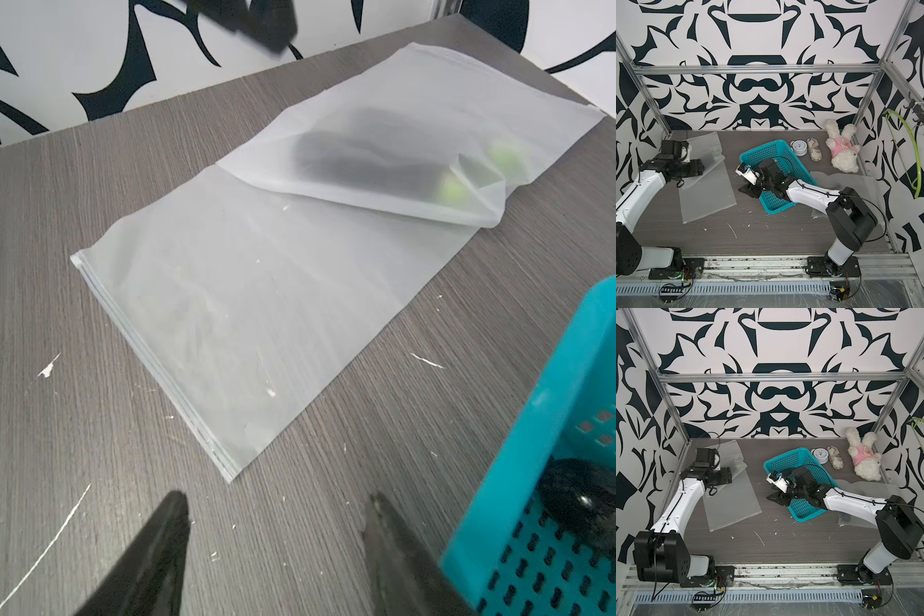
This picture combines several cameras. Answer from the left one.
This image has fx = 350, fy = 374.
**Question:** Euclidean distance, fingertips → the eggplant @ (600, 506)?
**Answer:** roughly 0.175 metres

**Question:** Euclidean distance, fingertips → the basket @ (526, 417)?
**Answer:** roughly 0.097 metres

